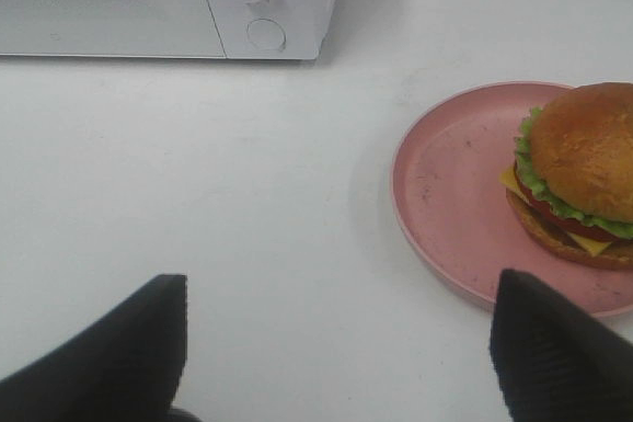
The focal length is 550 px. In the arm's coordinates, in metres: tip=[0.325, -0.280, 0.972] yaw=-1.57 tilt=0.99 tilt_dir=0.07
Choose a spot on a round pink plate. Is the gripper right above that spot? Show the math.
Round pink plate: pixel (455, 197)
Going straight down, the gripper lands: below the image
Gap right in the image ≈ 0.070 m
Gap up in the image ≈ 0.181 m
Image right, in the arm's axes = (cos(yaw), sin(yaw)) = (cos(-1.57), sin(-1.57)) = (0.001, -1.000)
Image up, in the arm's axes = (-sin(yaw), cos(yaw)) = (1.000, 0.001)
Move = gap right * image right + gap up * image up = 0.070 * (0.001, -1.000) + 0.181 * (1.000, 0.001) = (0.181, -0.070) m
Goal = tip + move = (0.325, -0.280) + (0.181, -0.070) = (0.506, -0.350) m
Length of the move = sqrt(0.181^2 + (-0.070)^2) = 0.194 m
Lined up (within 0.02 m)? 0.194 >= 0.02, so no
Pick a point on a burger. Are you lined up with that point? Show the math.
Burger: pixel (602, 174)
Going straight down, the gripper lands: below the image
Gap right in the image ≈ 0.140 m
Gap up in the image ≈ 0.135 m
Image right, in the arm's axes = (cos(yaw), sin(yaw)) = (cos(-1.57), sin(-1.57)) = (0.001, -1.000)
Image up, in the arm's axes = (-sin(yaw), cos(yaw)) = (1.000, 0.001)
Move = gap right * image right + gap up * image up = 0.140 * (0.001, -1.000) + 0.135 * (1.000, 0.001) = (0.135, -0.140) m
Goal = tip + move = (0.325, -0.280) + (0.135, -0.140) = (0.460, -0.420) m
Length of the move = sqrt(0.135^2 + (-0.140)^2) = 0.194 m
Lined up (within 0.02 m)? 0.194 >= 0.02, so no
